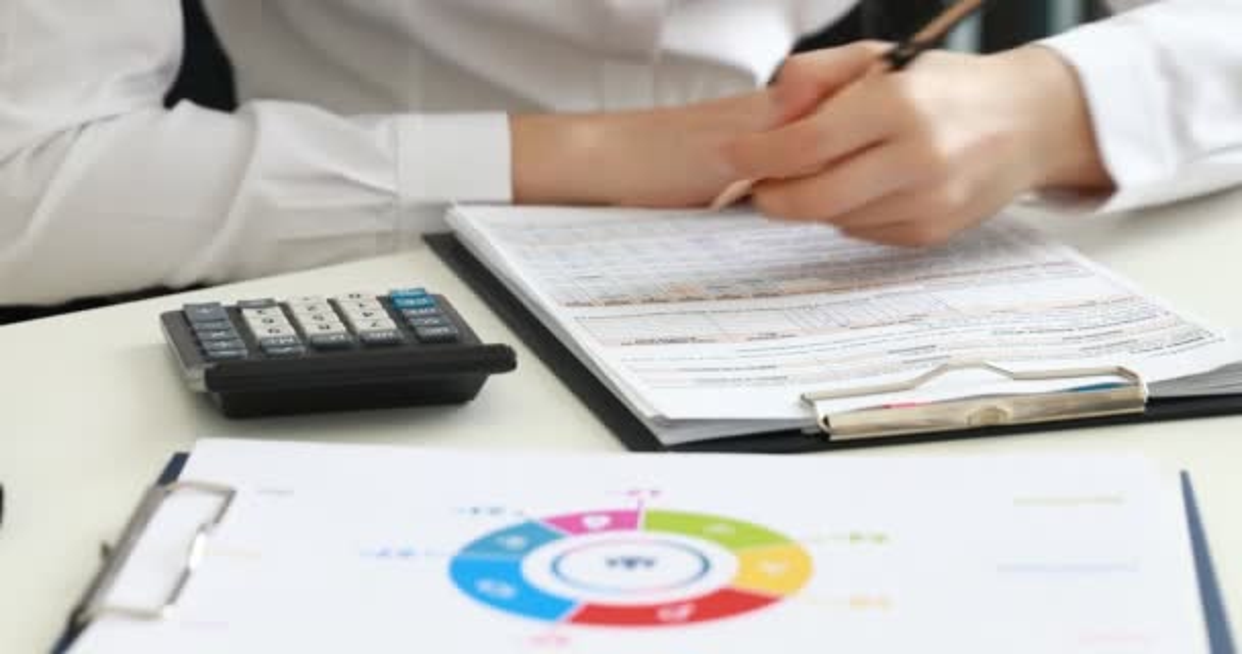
(1) Using depth, how far is the black calculator located at (331, 354) from the printed document located at (818, 311) (inches)? Digits only.
Solution: 7.8
(2) Along its longest axis, how long is the metal clipboard clip located at (979, 407) (inches)? Digits only.
Solution: 4.2
(3) Quick question, how long is the printed document located at (818, 311) (inches)? Digits only.
Solution: 11.2
(4) How far is the shirt cuff located at (1122, 109) from me, looking through this camera (inches)? Digits only.
Solution: 42.6
